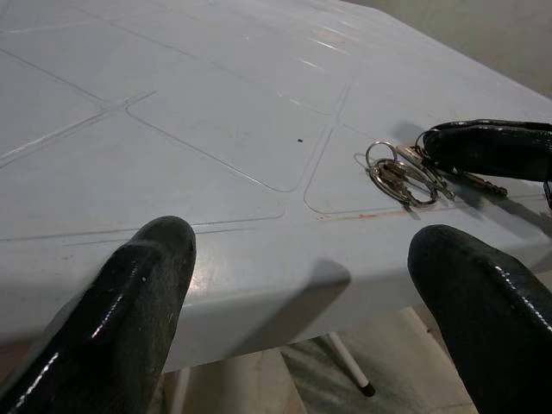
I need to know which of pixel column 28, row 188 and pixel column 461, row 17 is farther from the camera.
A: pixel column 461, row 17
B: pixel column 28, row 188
A
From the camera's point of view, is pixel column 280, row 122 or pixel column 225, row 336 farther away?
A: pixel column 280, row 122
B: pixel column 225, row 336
A
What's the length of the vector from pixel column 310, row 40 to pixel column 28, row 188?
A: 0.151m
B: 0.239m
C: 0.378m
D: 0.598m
C
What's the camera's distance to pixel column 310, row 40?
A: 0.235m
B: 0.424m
B
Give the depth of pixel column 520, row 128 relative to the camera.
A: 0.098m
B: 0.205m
B
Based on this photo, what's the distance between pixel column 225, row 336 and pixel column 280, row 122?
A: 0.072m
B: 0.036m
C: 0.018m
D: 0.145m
D
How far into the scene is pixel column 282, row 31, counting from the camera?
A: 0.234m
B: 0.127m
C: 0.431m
C
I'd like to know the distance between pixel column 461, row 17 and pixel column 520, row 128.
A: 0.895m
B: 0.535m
A
